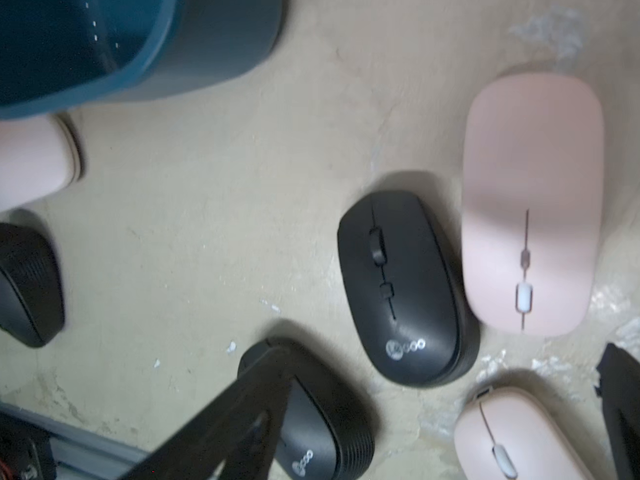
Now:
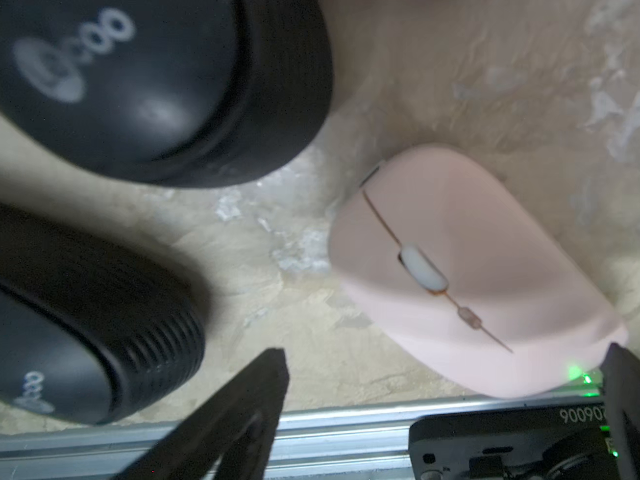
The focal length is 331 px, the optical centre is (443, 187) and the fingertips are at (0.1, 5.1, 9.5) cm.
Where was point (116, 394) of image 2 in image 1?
[334, 476]
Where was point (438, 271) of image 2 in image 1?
[512, 466]
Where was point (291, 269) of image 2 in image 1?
[426, 429]
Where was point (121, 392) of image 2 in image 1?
[336, 476]
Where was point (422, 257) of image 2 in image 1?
[505, 454]
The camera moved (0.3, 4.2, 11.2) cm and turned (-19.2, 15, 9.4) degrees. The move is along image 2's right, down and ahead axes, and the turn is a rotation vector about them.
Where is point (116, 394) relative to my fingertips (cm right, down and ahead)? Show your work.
Match in image 1: (334, 476)
Lens distortion: small
Corrected for the turn = (334, 476) rotated by (19.2, -15, -9.4) degrees = (300, 355)
Parallax in x = 300 − 116 = 184 px
Pixels from centre = 300 − 443 = -143 px
Depth = (focal length × move right − pixels from centre × move ahead) / parallax = (331 × 0.3 − (-143) × 11.2) / 184 = (99.3 − (-1601.6)) / 184 = 1700.9 / 184 = 9.2 cm
Right of the camera ≈ -9.2 cm
Down from the camera ≈ 5.4 cm
Offset = (right, down, depth) − fingertips = (-9.2, 5.4, 9.2) − (0.1, 5.1, 9.5) = (-9.3, 0.3, -0.3) cm
Between the fingers? no
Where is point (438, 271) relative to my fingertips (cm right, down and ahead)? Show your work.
Match in image 1: (512, 466)
Lens distortion: small, but non-square pixels can throw off triangulation
Depth ≈ 8.7 cm
Right of the camera ≈ -0.1 cm
Down from the camera ≈ 2.0 cm
Offset = (right, down, depth) − fingertips = (-0.1, 2.0, 8.7) − (0.1, 5.1, 9.5) = (-0.2, -3.1, -0.8) cm
Between the fingers? no
